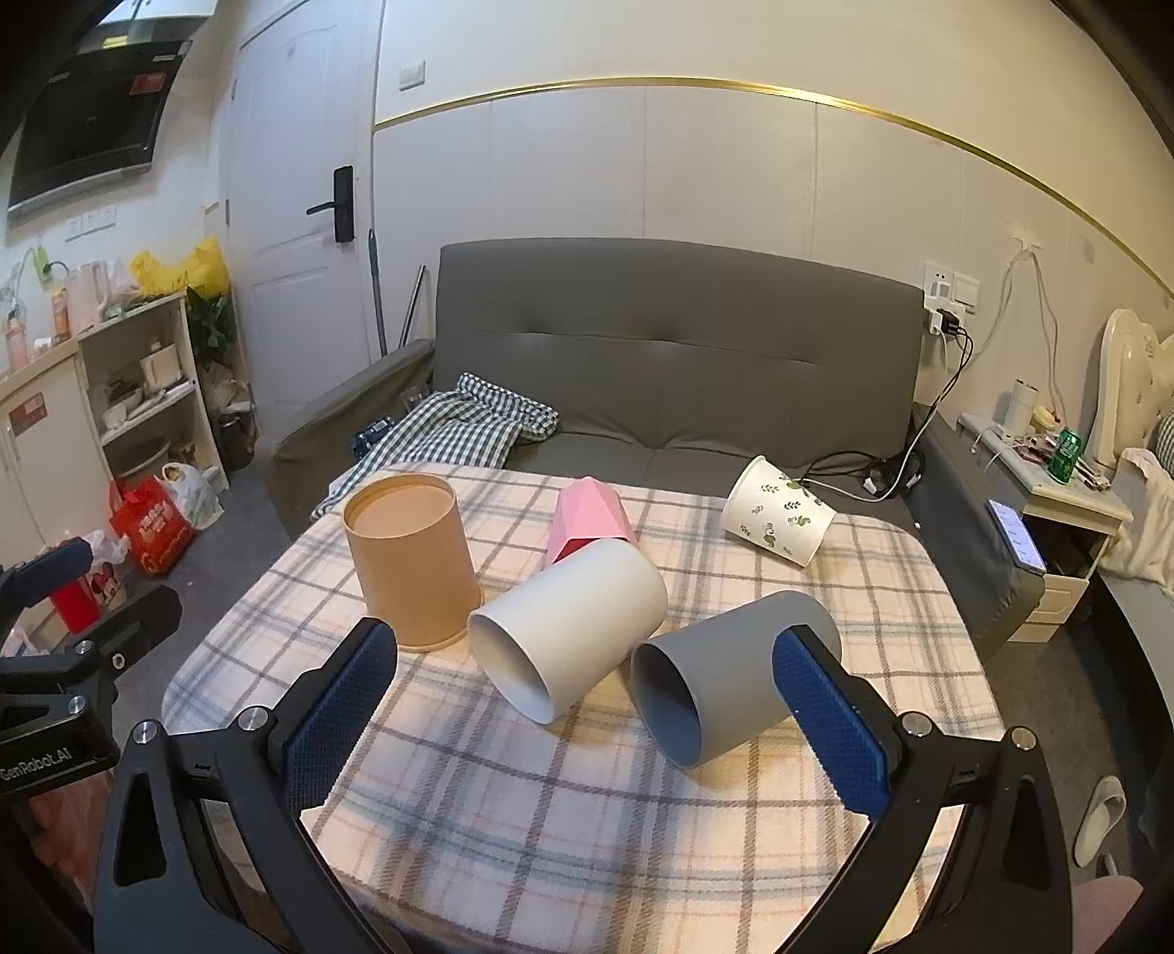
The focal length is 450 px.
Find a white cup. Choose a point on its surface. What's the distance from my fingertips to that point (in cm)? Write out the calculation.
Where the fingertips would meet: at (590, 617), depth ≈ 12.9 cm
White cup: at (569, 632), depth ≈ 21.2 cm
Forward = object depth - fingertip depth = 21.2 - 12.9 = 8.3 cm
Right of the fingertips ≈ -0.9 cm
Down from the fingertips ≈ 3.1 cm
Distance = sqrt(forward^2 + right^2 + down^2) = sqrt(8.3^2 + (-0.9)^2 + 3.1^2) = 8.9 cm
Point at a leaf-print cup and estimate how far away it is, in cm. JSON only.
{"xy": [778, 511], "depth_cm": 33.0}
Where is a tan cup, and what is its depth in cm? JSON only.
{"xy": [412, 562], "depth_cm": 24.2}
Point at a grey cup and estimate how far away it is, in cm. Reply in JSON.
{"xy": [723, 676], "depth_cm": 18.3}
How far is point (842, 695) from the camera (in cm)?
7.2
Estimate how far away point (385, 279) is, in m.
1.14
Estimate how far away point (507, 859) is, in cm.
15.7
